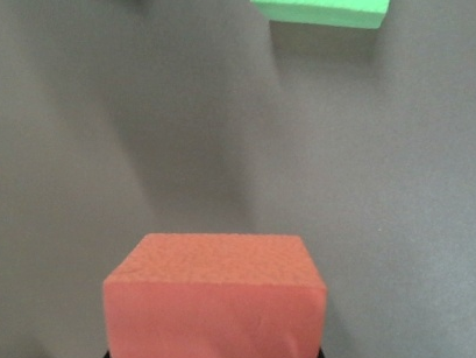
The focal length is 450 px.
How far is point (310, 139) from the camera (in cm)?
26.4
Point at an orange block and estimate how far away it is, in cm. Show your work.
Pixel: (214, 317)
Edge pixels: (109, 350), (318, 350)
Size in pixels = 318 - 109 = 209 px
Physical size ≈ 5.7 cm
Distance = focal length × physical size / size in pixels = 450 × 5.7 / 209 = 12.3 cm
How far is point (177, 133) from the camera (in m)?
0.278
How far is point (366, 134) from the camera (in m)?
0.258
